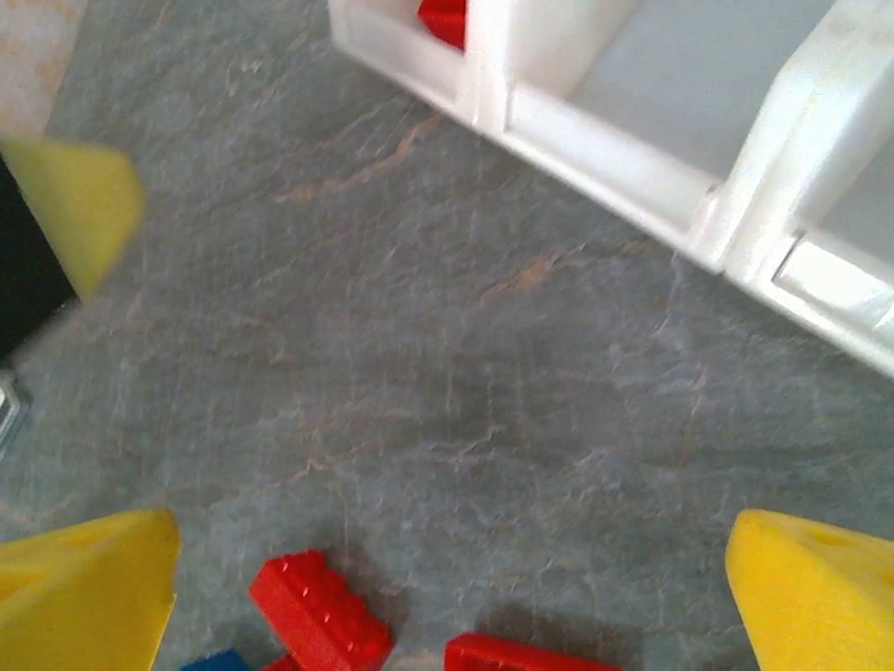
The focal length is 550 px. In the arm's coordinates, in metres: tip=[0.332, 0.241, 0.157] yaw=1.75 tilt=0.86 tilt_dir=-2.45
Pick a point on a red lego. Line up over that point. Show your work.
Red lego: at (324, 622)
Where the gripper would land: (631, 505)
Offset right in the picture: about -0.126 m
Offset up in the picture: about -0.050 m
Picture right, in the arm's axes = (cos(yaw), sin(yaw)) = (cos(1.75), sin(1.75)) = (-0.178, 0.984)
Picture up, in the arm's axes = (-sin(yaw), cos(yaw)) = (-0.984, -0.178)
Move = offset right * picture right + offset up * picture up = -0.126 * (-0.178, 0.984) + (-0.050) * (-0.984, -0.178) = (0.072, -0.115) m
New position = tip + move = (0.332, 0.241) + (0.072, -0.115) = (0.404, 0.126) m
Distance to move = sqrt(0.072^2 + (-0.115)^2) = 0.136 m
Lined up to begin with (within 0.02 m)? 0.136 >= 0.02, so no
